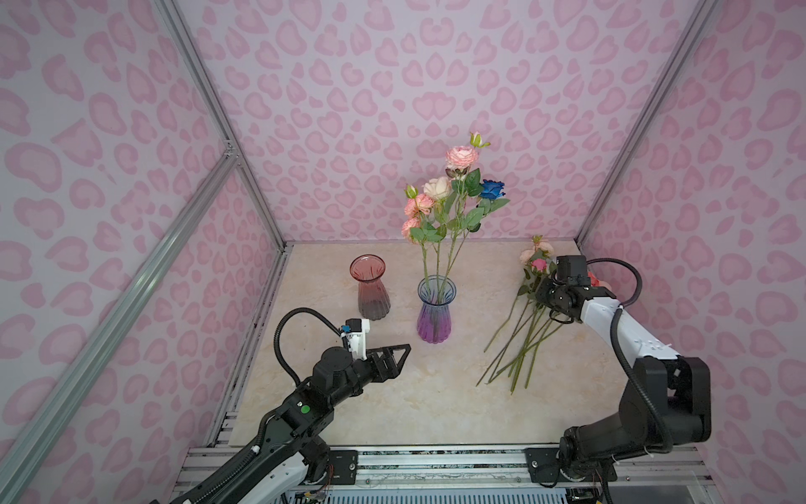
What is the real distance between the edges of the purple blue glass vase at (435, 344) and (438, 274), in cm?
23.6
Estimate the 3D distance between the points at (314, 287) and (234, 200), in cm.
37.4
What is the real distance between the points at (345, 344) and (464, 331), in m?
0.44
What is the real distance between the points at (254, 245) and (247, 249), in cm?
4.6
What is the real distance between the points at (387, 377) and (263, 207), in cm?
79.2
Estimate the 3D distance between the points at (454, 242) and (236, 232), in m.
0.70
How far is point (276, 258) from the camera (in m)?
1.25
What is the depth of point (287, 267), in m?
1.17
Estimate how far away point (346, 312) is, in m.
1.04
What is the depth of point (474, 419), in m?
0.82
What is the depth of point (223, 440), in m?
0.82
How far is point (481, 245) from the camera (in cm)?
122.8
